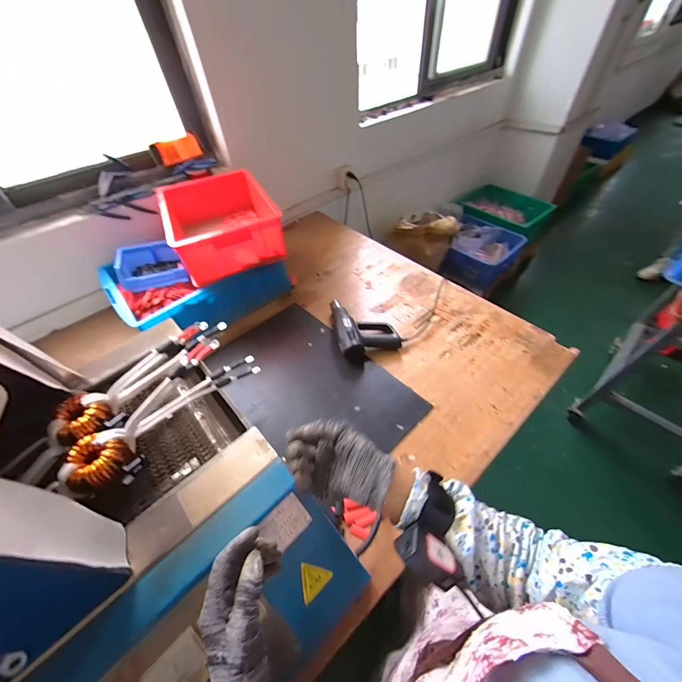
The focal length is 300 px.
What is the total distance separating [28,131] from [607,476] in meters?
2.390

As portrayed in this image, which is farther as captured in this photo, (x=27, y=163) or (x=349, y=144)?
(x=349, y=144)

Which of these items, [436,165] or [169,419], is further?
[436,165]

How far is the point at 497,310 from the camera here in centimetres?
97.7

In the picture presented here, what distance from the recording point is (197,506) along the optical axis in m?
0.425

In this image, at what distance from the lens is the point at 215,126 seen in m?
1.028

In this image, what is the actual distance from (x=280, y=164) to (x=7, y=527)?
56.34 inches

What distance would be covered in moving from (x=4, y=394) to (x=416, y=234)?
1.651 meters

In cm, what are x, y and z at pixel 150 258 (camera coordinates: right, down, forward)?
(-61.2, -26.6, 95.5)

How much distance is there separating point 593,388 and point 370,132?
1.859 meters

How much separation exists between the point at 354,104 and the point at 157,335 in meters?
1.207

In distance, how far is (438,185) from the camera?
2.094 m

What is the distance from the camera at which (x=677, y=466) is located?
1337 millimetres

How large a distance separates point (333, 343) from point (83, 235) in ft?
2.817

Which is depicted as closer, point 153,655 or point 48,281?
point 153,655

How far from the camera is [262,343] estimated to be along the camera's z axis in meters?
0.939

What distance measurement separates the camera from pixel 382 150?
6.102 ft

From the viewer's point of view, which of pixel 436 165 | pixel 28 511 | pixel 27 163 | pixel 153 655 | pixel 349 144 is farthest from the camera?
pixel 436 165

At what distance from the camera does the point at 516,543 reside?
1.028 feet

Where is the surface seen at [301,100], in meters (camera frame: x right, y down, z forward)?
(-0.159, -0.957, 1.180)

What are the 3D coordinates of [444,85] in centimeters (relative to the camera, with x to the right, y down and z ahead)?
(56.7, -139.7, 162.6)

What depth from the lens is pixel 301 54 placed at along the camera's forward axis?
3.512 ft

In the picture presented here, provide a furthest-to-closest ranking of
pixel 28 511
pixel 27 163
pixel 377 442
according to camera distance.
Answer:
pixel 27 163 > pixel 377 442 > pixel 28 511
